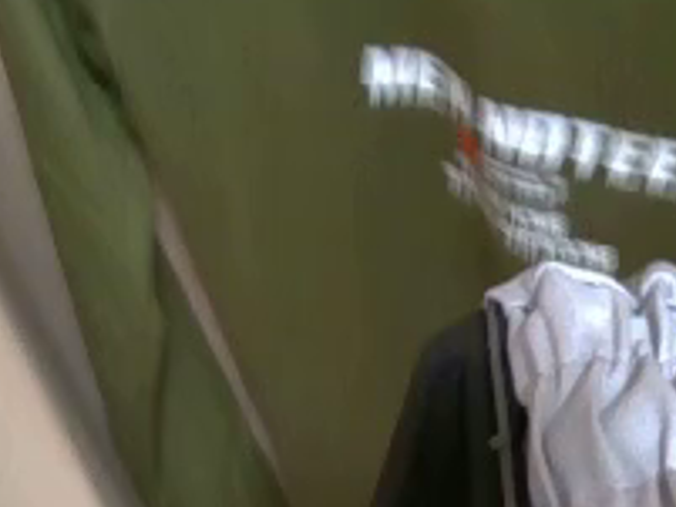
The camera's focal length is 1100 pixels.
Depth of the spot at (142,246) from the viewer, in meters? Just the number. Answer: 0.560
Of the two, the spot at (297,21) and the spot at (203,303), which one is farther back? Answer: spot at (203,303)
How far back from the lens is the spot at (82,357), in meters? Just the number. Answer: 0.614
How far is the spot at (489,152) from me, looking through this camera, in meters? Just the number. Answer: 0.451
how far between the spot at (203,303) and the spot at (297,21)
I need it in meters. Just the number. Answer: 0.183
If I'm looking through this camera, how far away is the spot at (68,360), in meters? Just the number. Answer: 0.599
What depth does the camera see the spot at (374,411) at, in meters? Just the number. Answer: 0.585
